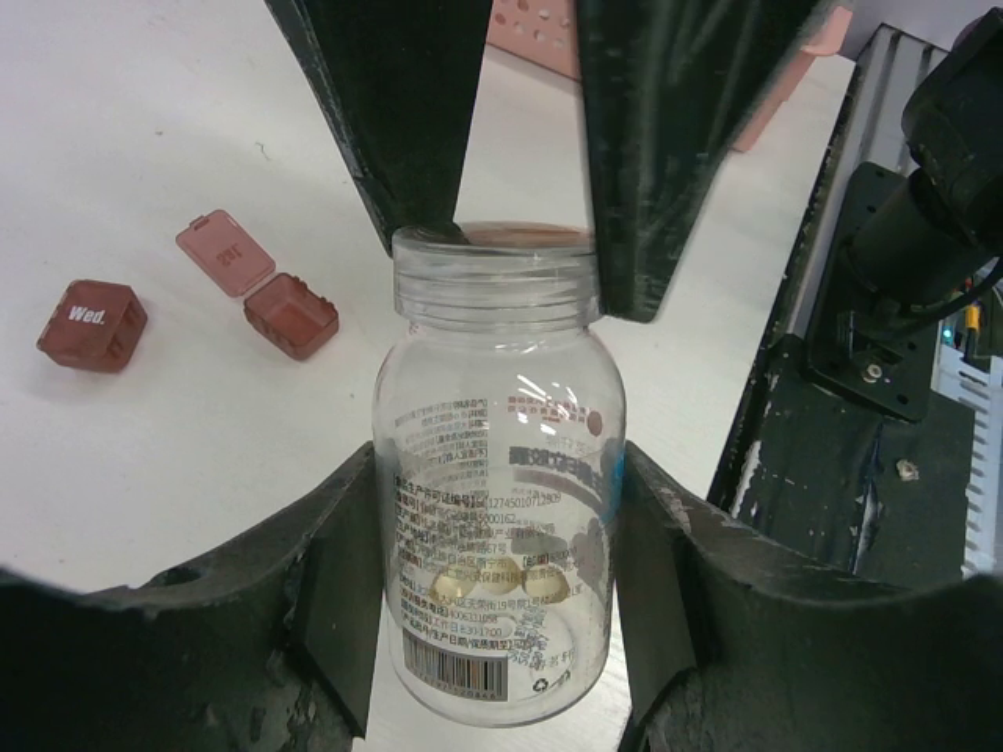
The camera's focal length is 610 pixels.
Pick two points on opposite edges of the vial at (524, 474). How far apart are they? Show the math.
Actual size ≈ 4.6 cm
Edge pixels: (378, 474), (621, 474)
Apparent size = 621 - 378 = 243 px
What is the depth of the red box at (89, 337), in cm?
27.2
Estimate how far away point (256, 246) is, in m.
0.290
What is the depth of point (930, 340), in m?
0.350
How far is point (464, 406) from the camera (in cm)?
10.3
